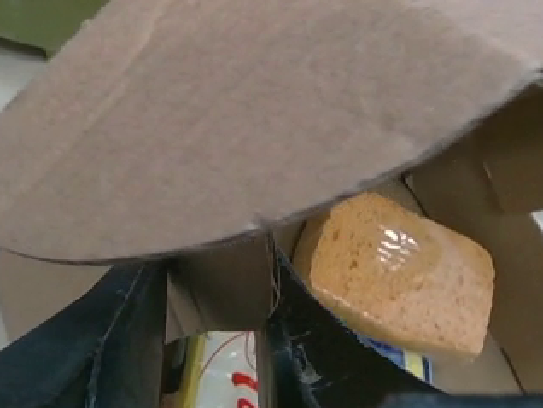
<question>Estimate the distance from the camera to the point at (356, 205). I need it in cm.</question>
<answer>34.9</answer>
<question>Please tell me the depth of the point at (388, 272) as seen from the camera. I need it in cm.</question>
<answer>33.8</answer>
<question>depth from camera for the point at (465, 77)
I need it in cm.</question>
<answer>6.6</answer>
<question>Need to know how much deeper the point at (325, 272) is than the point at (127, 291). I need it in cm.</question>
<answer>21.1</answer>
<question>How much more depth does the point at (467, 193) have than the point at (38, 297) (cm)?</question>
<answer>10.3</answer>
